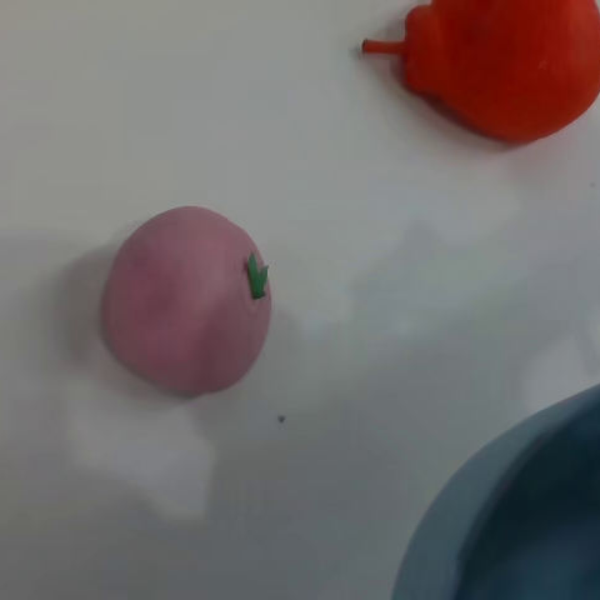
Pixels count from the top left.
Q1. Is the pink round fruit more than 30 mm wide, edge to edge? Return a boolean.
A1. true

